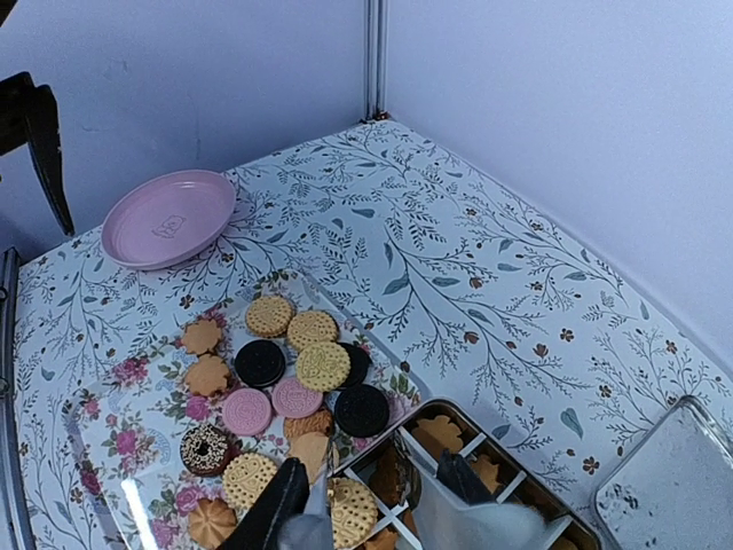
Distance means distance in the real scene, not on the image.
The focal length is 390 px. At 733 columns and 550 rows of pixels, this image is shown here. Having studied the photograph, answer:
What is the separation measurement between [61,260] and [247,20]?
45.9 cm

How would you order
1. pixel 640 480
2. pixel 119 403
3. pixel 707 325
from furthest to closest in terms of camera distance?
pixel 707 325
pixel 119 403
pixel 640 480

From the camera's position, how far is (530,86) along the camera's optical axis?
45.2 cm

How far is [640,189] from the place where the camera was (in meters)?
0.38

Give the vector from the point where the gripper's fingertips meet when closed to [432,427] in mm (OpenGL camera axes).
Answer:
(48, -67, -188)

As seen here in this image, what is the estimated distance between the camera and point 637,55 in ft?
1.02

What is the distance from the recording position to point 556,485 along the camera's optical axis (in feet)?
0.88

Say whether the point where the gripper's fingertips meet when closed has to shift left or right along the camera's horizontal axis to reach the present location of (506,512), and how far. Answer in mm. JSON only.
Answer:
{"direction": "right", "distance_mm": 26}

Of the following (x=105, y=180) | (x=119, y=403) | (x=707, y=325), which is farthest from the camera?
(x=105, y=180)

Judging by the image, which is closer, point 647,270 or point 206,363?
point 206,363

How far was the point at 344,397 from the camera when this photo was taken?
0.31m

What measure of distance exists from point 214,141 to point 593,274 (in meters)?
0.61

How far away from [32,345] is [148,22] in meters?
0.46

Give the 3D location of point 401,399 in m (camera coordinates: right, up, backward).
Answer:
(0.029, -0.110, -0.325)

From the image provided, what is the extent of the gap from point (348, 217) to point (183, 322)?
9.50 inches

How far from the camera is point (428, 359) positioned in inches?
14.07

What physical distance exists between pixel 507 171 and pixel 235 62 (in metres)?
0.46

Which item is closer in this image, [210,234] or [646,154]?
[646,154]

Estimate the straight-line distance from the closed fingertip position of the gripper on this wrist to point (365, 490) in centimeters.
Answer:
14.9

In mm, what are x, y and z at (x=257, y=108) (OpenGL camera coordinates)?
(-191, 284, -618)

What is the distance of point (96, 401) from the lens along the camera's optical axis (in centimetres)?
30.8

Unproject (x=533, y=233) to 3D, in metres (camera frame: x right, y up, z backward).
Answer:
(0.218, 0.052, -0.482)

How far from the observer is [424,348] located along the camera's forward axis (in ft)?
1.20

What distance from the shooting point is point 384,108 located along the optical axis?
739mm

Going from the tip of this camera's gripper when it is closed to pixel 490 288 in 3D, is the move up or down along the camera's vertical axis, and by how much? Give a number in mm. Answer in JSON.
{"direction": "up", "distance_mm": 35}

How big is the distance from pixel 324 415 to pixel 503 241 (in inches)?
12.03
